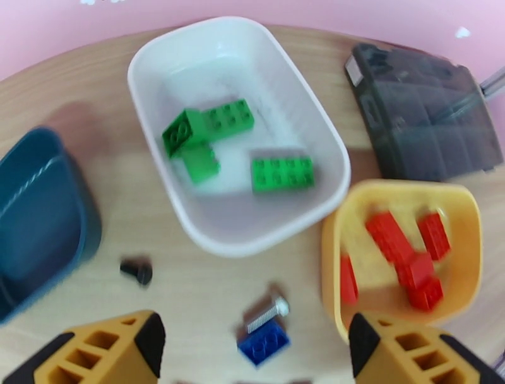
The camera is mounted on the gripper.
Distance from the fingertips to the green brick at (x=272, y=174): 8 inches.
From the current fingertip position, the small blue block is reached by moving 1 inch to the right, 6 inches down and 4 inches forward.
